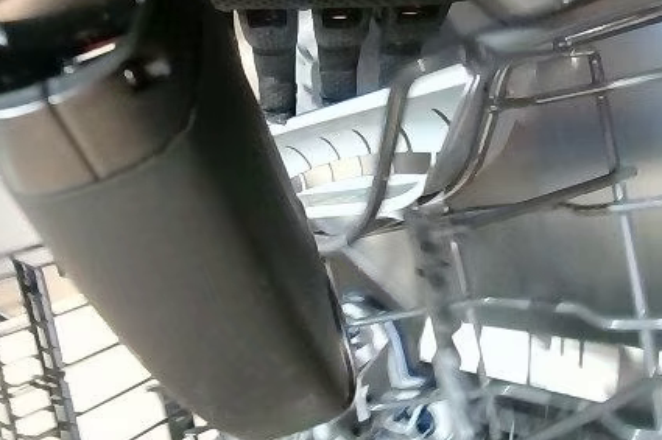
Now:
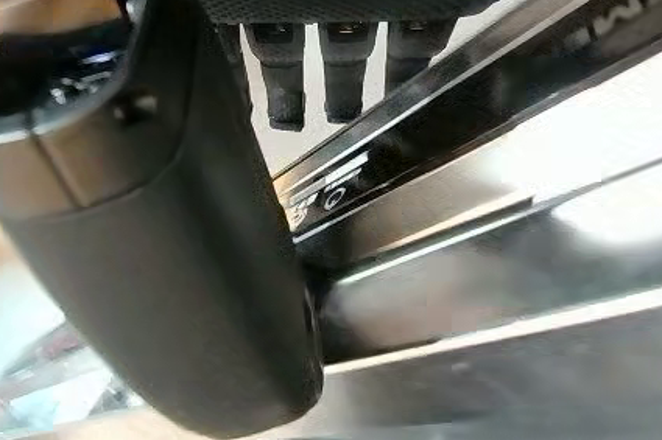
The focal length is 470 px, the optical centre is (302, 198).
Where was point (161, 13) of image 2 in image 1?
on the gripper
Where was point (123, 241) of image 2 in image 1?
moved
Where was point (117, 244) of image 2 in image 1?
moved
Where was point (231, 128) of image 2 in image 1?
on the gripper
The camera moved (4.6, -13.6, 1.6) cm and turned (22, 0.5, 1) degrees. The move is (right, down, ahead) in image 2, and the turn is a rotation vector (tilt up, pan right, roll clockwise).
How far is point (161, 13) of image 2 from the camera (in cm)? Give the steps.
Same point in image 1: it moves with the camera, so can't triangulate
Depth ~ 5.4 cm
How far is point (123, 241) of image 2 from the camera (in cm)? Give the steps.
Same point in image 1: it moved, so can't triangulate
Depth ~ 6.1 cm
